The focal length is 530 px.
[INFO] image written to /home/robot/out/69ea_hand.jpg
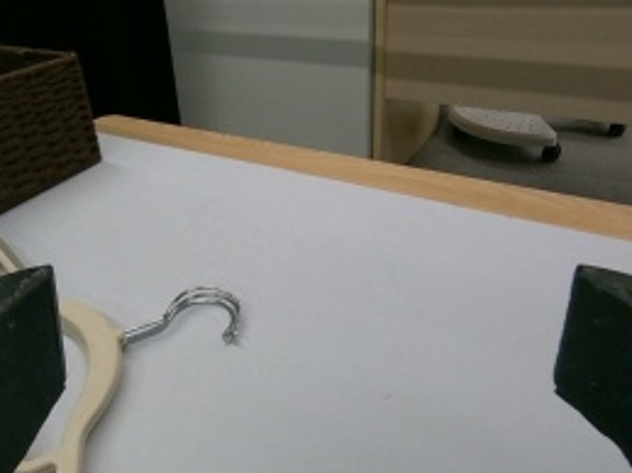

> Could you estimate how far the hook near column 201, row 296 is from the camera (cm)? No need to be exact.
38
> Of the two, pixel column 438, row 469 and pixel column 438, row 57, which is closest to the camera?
pixel column 438, row 469
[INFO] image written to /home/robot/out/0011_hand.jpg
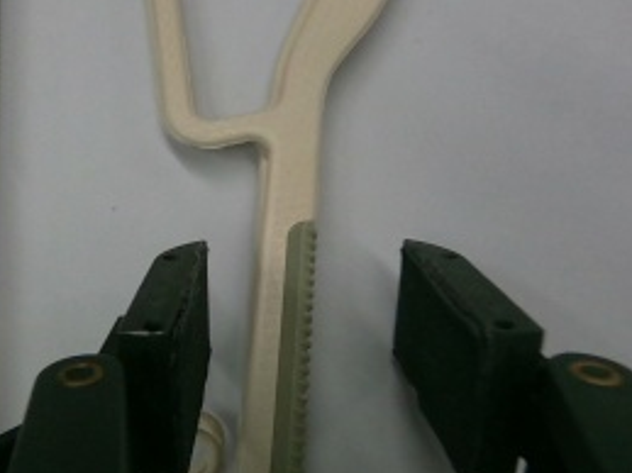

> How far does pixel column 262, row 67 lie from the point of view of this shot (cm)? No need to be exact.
14
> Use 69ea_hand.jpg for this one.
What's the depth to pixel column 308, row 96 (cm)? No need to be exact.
167
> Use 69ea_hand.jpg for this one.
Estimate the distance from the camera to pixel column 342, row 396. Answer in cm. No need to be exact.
30
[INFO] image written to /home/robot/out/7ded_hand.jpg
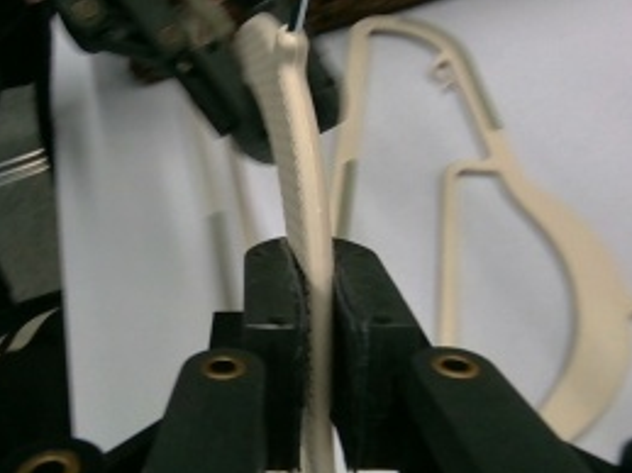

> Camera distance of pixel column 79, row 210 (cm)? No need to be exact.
29
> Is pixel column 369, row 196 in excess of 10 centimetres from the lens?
yep
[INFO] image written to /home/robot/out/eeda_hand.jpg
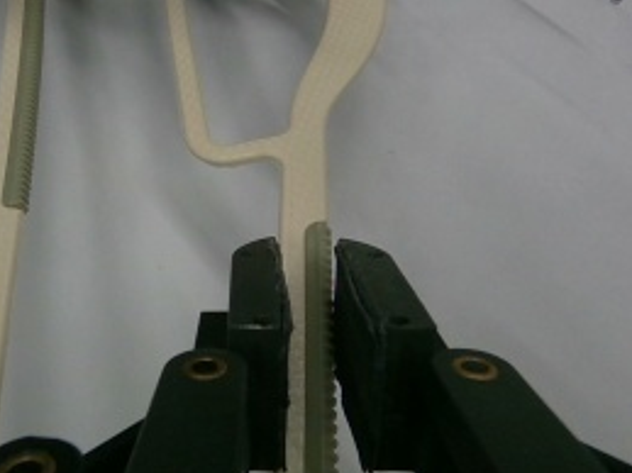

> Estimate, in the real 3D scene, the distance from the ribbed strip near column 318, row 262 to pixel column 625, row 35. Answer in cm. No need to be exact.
19
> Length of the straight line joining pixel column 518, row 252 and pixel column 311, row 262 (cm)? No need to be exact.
10
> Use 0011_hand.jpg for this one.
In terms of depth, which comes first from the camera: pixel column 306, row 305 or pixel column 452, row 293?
pixel column 452, row 293
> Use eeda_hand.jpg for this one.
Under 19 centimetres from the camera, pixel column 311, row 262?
yep
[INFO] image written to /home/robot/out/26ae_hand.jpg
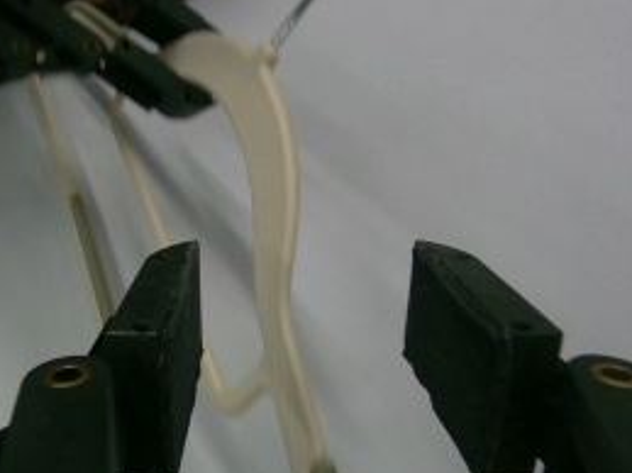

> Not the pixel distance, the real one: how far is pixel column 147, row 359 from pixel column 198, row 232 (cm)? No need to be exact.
17
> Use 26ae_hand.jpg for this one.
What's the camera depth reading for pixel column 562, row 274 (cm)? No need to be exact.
21
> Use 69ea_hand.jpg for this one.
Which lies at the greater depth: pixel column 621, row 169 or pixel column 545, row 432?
pixel column 621, row 169
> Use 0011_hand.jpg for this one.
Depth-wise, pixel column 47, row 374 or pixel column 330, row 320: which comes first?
pixel column 47, row 374
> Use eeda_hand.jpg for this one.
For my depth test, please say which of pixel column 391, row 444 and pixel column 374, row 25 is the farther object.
pixel column 374, row 25
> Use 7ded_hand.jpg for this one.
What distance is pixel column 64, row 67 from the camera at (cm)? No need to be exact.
38
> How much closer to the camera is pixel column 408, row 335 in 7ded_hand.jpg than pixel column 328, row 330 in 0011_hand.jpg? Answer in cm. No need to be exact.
4
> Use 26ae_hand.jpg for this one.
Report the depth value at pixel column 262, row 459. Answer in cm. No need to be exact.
17
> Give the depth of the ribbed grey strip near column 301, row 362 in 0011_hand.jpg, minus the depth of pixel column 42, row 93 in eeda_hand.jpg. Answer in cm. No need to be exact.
-7
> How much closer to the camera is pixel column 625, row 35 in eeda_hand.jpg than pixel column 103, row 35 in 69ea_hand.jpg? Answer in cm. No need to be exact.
102
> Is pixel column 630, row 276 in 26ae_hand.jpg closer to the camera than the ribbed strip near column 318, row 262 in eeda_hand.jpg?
nope
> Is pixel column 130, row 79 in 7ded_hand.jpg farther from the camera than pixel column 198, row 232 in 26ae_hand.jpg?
yep
